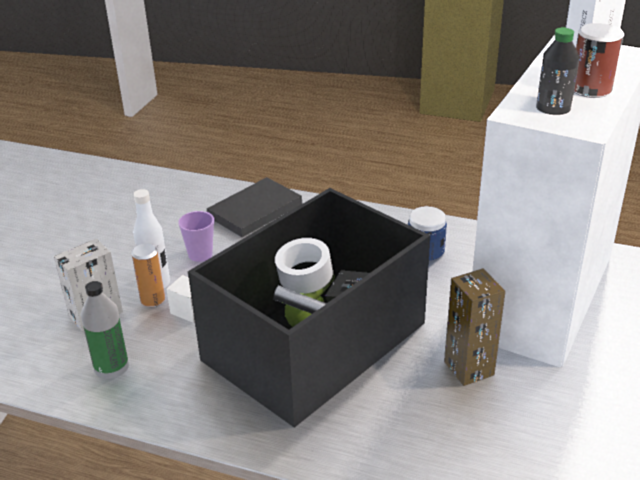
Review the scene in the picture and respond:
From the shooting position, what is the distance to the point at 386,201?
3844 mm

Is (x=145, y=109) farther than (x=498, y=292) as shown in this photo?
Yes

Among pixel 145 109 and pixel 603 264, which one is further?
pixel 145 109

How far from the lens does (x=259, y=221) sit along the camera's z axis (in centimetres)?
203.3

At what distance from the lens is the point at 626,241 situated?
3.553 metres

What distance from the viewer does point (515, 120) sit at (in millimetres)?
1426

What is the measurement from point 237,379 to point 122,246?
1.830 feet

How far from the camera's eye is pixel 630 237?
3.575 meters

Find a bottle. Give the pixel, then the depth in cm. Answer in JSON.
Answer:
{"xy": [103, 333], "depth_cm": 157.5}

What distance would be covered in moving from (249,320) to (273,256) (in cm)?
25.9

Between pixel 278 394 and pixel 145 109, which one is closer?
pixel 278 394

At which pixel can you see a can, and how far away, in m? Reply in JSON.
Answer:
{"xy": [597, 59], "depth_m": 1.442}

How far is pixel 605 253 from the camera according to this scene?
180.2 centimetres

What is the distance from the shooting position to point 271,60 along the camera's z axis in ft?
16.438

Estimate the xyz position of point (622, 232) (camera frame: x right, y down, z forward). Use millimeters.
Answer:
(1275, -32, 3606)

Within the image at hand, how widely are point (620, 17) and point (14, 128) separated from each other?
365.8 cm

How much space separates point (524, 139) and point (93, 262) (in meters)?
0.861

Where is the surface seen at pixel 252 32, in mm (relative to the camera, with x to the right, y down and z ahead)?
(-389, -1196, 4933)

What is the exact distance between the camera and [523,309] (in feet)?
5.267
